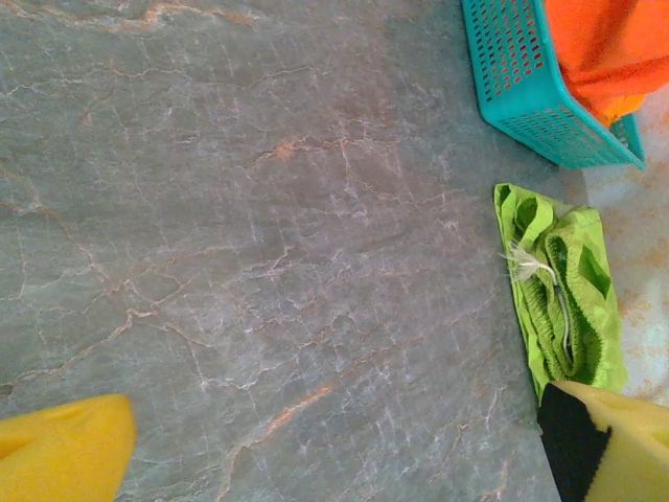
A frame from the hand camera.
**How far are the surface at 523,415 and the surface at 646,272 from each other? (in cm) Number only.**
39.7

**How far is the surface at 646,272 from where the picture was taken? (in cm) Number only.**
64.9

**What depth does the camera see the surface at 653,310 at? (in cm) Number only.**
63.7

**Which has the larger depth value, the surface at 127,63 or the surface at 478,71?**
surface at 478,71

